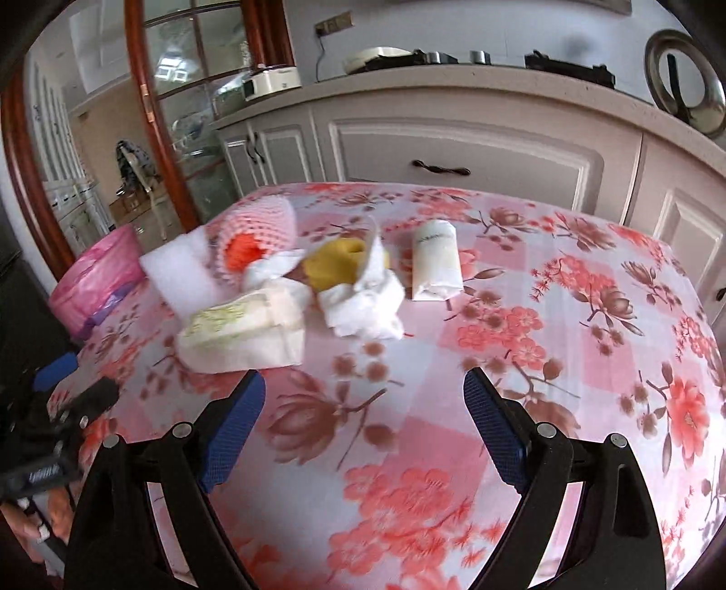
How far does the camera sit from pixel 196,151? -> 113.9 centimeters.
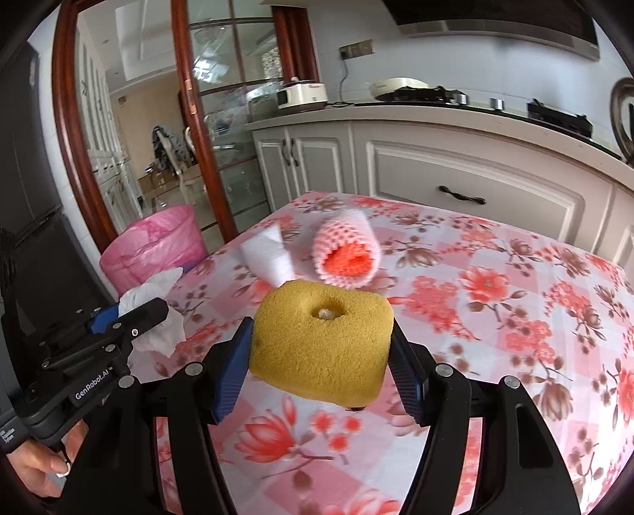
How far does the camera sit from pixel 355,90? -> 116.6 centimeters.
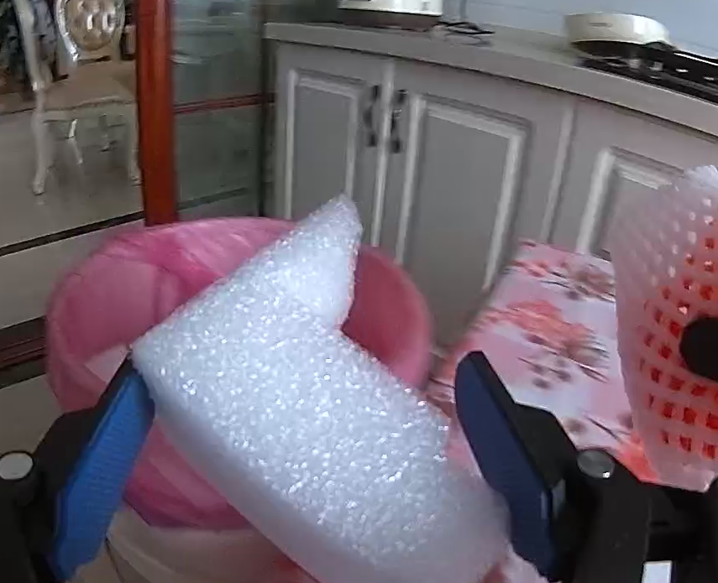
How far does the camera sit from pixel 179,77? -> 120.5 centimeters.
